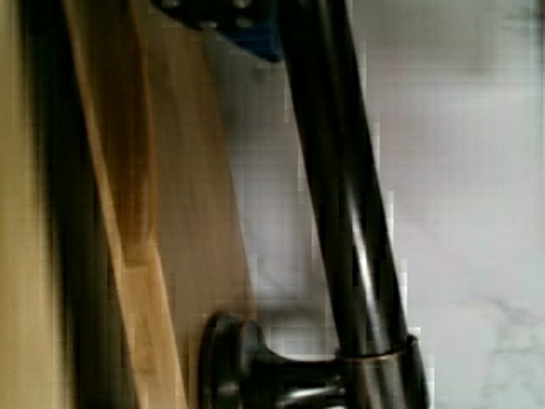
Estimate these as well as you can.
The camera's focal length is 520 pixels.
Depth to pixel (387, 29), please. Reply in plain English. Depth: 0.234 meters.
What's the camera depth reading for pixel (89, 367)? Reply in plain English. Roughly 0.130 meters from the viewpoint.
Give the depth of pixel (467, 92) relative to the camera. Reply in plain English. I'd say 0.228 meters.
I need to know which is nearer the camera, pixel (22, 321) or pixel (469, 181). Reply in plain English. Should be pixel (22, 321).
How far are pixel (89, 367) and pixel (486, 162) from each other? Reply in plain English. My estimate is 0.179 meters.
